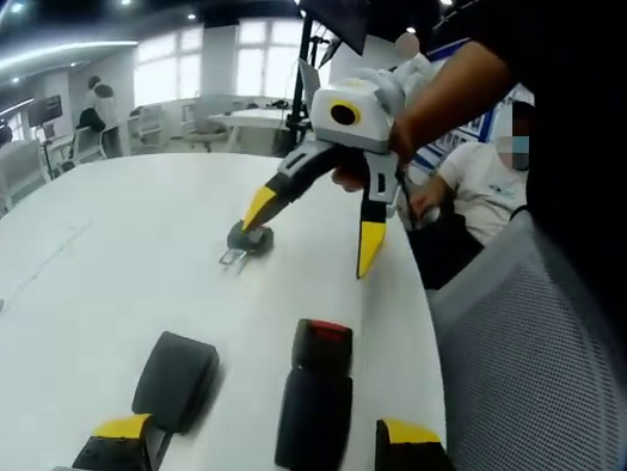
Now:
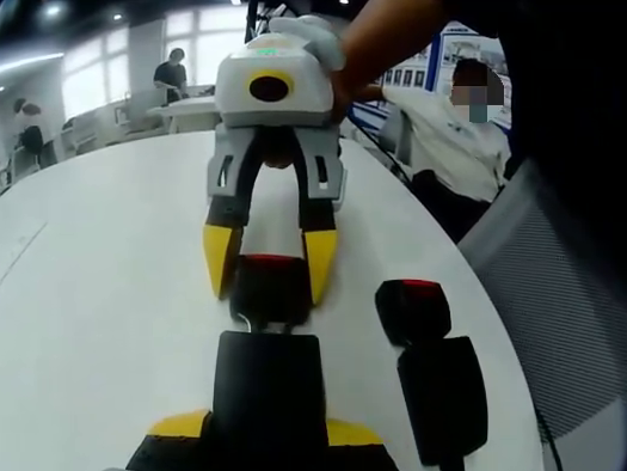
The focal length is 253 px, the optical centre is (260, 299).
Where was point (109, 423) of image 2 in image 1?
[96, 364]
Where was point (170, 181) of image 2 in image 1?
[194, 204]
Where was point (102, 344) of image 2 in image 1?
[108, 318]
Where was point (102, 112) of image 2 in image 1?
[169, 107]
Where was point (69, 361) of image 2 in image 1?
[85, 324]
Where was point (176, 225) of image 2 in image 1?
[182, 246]
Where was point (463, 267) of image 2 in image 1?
[423, 320]
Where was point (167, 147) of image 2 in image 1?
[207, 167]
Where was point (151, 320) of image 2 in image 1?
[141, 311]
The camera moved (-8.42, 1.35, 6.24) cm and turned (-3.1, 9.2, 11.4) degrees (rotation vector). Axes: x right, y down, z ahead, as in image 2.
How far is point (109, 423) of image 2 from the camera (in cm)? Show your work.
In image 1: (96, 364)
Lens distortion: too large to triangulate
Depth ~ 11.1 cm
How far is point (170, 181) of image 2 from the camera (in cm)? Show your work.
In image 1: (194, 204)
Lens distortion: too large to triangulate
Depth ~ 31.7 cm
